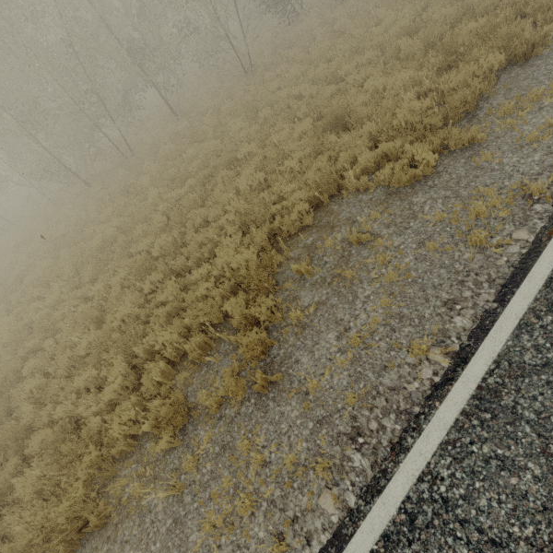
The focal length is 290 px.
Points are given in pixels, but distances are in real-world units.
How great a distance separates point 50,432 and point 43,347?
3.52m

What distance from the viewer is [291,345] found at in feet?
14.8

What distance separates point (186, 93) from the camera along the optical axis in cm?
2078

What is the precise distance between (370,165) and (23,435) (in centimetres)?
913

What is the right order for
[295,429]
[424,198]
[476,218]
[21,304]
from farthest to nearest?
1. [21,304]
2. [424,198]
3. [476,218]
4. [295,429]

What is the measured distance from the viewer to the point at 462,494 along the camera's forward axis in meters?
2.54

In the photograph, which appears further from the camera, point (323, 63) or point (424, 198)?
point (323, 63)

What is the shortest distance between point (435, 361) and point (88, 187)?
19.9 meters

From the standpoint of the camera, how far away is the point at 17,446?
633 cm

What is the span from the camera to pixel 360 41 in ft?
33.8

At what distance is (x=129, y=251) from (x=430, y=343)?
9.05 m

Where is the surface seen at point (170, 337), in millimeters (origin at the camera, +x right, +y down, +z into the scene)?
(-2017, 1170, 5648)

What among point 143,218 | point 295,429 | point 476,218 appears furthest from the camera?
point 143,218

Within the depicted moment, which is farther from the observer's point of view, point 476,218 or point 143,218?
point 143,218

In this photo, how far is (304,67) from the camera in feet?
38.1

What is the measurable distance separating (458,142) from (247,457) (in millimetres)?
6129

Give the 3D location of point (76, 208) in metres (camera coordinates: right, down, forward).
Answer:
(-10.58, -3.60, 15.68)

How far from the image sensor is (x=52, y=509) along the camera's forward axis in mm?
3904

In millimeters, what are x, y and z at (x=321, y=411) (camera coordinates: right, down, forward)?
(564, 1699, 3714)

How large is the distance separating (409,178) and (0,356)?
12785mm

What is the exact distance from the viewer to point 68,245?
12.9m

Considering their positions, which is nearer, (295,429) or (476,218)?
(295,429)

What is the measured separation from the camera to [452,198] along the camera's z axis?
474 cm
